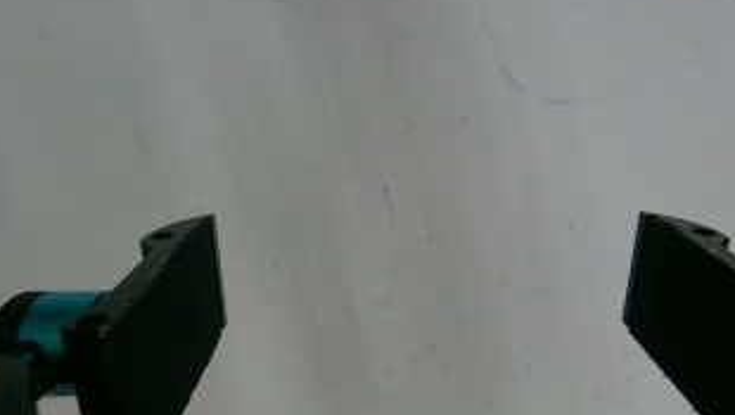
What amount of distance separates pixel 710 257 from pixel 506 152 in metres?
0.14

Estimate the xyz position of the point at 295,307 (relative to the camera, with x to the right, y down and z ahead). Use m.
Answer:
(-0.028, 0.038, 0.199)

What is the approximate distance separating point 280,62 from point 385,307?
103 millimetres

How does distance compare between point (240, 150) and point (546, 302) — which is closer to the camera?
point (240, 150)

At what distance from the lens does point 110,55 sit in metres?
0.18

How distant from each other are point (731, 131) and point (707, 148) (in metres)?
0.01

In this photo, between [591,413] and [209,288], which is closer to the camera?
[209,288]

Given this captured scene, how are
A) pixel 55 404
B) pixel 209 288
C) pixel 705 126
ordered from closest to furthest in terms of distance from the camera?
pixel 209 288 < pixel 55 404 < pixel 705 126

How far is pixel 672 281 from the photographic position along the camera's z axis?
9.0 centimetres

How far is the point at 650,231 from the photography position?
0.10m

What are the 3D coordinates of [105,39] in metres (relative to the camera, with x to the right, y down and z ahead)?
(-0.094, -0.060, 0.184)

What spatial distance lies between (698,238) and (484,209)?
128 mm

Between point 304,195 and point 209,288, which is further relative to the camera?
point 304,195

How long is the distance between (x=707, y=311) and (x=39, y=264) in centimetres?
19.7

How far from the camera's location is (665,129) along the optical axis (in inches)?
9.06

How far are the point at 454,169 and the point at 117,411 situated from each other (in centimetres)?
16.6

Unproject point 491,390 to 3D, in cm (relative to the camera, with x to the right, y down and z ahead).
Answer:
(5.2, 7.7, 21.5)

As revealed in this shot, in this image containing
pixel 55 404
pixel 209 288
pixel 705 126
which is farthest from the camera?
pixel 705 126

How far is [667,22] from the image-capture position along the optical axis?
230mm

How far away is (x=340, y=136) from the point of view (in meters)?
0.20

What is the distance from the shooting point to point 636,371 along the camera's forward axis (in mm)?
229

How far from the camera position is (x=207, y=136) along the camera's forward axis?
192mm

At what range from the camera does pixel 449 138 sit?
0.689 ft
